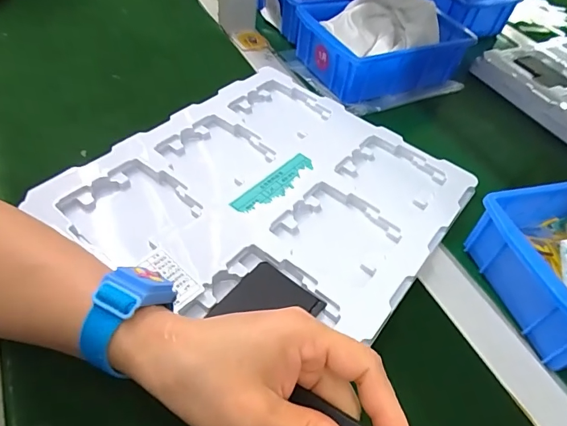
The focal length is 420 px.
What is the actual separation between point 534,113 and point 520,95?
1.17 inches

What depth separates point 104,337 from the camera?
209 millimetres

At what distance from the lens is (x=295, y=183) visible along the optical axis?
0.39 meters

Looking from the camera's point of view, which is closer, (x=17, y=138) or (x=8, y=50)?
(x=17, y=138)

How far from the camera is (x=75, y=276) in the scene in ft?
0.77

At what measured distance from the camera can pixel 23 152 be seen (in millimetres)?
411

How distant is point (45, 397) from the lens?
9.90 inches

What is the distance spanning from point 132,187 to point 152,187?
0.056ft

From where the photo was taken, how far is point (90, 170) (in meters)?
0.36

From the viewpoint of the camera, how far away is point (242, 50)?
555 millimetres

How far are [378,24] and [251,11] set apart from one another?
165 millimetres

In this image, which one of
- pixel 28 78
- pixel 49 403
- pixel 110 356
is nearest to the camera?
pixel 110 356

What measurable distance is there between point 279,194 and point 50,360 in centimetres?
21.3

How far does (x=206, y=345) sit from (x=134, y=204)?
20.7 cm

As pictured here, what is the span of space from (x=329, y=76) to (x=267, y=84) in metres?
0.08

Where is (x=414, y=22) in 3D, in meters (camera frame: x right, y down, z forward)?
(0.161, -0.233, 0.511)

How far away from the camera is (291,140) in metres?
0.43

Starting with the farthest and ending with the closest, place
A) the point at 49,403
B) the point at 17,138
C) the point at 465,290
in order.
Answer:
the point at 17,138 > the point at 465,290 > the point at 49,403

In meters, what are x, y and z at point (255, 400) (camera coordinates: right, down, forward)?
(-0.012, 0.083, 0.185)

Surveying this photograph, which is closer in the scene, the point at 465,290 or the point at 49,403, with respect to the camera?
the point at 49,403

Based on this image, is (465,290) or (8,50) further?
(8,50)

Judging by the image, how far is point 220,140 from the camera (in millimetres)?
430

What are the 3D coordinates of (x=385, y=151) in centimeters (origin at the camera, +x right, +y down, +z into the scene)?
(10.9, -6.6, 44.8)
